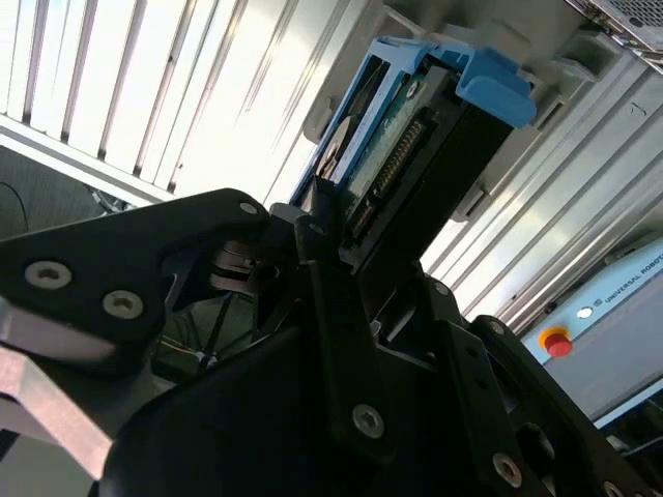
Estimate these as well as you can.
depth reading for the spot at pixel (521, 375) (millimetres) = 104
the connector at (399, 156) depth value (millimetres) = 113
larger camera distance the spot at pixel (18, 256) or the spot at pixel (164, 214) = spot at pixel (164, 214)
